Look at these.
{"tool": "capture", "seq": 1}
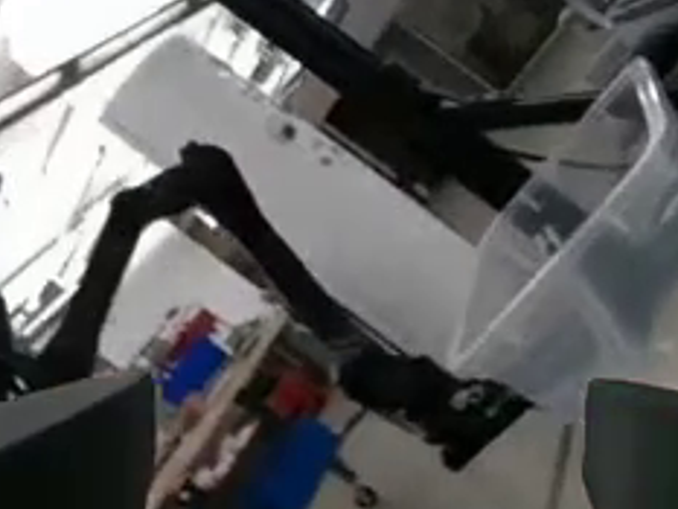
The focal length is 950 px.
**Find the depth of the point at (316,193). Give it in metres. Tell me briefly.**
It's 5.13 m away.

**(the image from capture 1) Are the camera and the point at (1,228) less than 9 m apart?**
Yes.

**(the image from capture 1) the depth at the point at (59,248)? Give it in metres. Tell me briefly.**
Estimated at 4.96 m.

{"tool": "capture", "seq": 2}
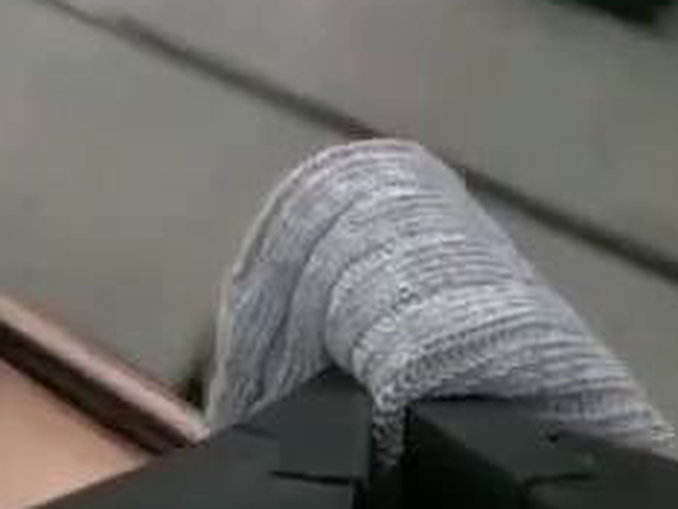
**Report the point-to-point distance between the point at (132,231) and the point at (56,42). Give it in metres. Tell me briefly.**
The distance is about 0.77 m.

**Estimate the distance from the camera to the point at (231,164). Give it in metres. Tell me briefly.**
2.20 m.

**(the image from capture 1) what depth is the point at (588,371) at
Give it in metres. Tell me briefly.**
The point at (588,371) sits about 0.55 m away.

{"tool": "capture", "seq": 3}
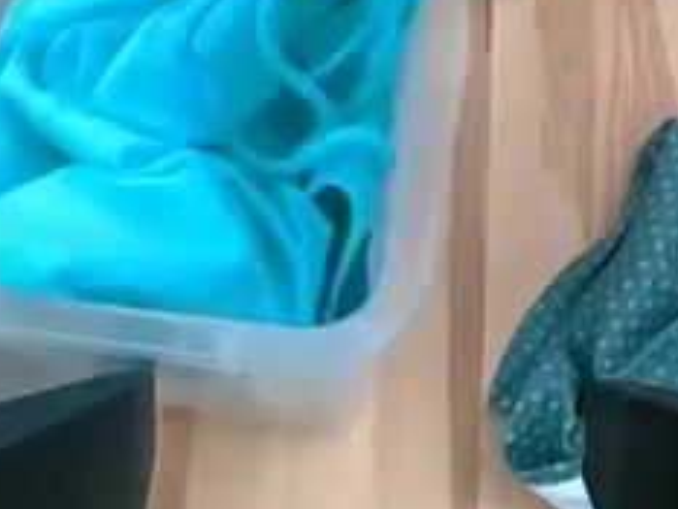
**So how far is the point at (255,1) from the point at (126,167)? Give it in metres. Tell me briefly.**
Somewhere around 0.07 m.

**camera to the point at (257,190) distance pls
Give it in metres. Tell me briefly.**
I'd estimate 0.31 m.

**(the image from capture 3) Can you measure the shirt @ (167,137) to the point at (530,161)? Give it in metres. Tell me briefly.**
My estimate is 0.20 m.

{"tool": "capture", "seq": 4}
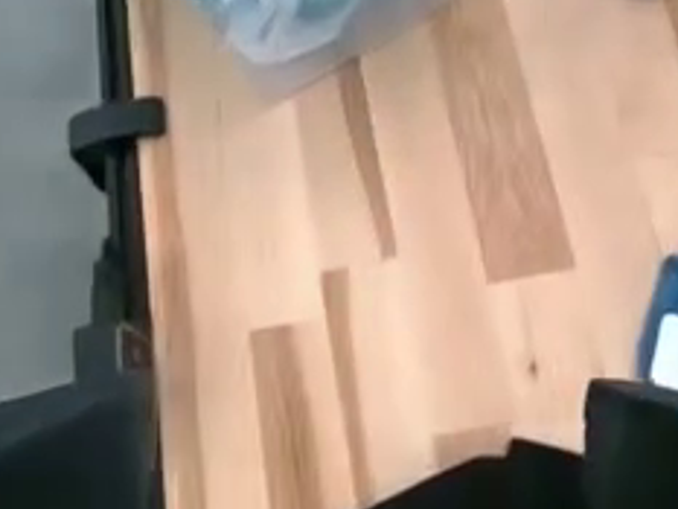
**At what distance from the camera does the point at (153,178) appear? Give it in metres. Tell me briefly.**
I'd estimate 0.57 m.

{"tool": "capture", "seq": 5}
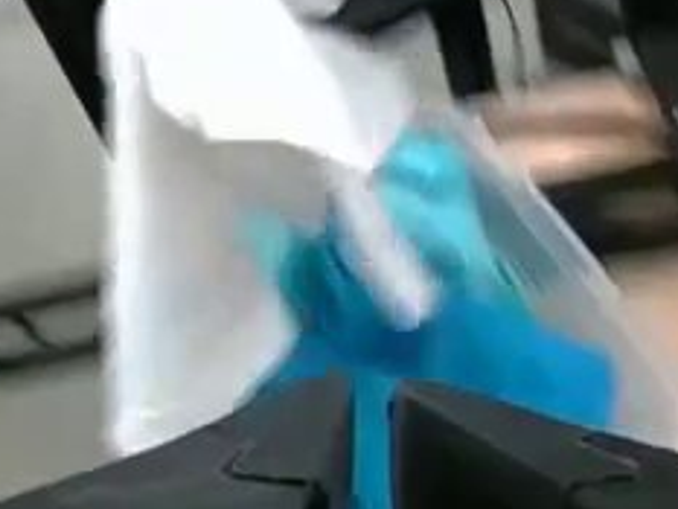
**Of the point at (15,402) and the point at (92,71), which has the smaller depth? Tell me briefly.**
the point at (92,71)

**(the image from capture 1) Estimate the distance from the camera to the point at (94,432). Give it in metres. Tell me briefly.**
Estimated at 0.09 m.

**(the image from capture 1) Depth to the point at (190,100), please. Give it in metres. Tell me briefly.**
Looks like 5.08 m.

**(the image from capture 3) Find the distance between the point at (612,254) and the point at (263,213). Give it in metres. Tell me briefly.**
roughly 0.18 m

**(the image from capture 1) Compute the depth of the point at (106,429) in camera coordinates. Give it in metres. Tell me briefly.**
Estimated at 0.09 m.

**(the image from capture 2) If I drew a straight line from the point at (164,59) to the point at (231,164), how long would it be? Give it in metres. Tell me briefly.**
It's about 0.46 m.

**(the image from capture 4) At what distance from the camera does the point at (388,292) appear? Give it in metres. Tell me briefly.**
I'd say 0.52 m.

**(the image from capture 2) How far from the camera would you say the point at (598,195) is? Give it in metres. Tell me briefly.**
2.21 m, roughly.

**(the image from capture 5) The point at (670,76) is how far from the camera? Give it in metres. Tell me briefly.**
0.67 m or so.

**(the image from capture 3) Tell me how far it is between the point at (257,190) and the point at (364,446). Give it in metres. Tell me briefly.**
Looks like 0.14 m.

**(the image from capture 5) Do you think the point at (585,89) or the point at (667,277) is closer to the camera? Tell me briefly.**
The point at (667,277) is in front.

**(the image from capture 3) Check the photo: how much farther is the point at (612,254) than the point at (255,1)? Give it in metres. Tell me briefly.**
by 0.11 m

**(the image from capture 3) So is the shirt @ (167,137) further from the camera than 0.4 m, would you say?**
No.

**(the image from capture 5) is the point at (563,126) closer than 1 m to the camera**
Yes.

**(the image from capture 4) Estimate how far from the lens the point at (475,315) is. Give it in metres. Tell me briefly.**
Depth: 0.50 m.

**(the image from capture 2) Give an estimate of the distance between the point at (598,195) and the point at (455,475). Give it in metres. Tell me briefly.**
I get 2.21 m.

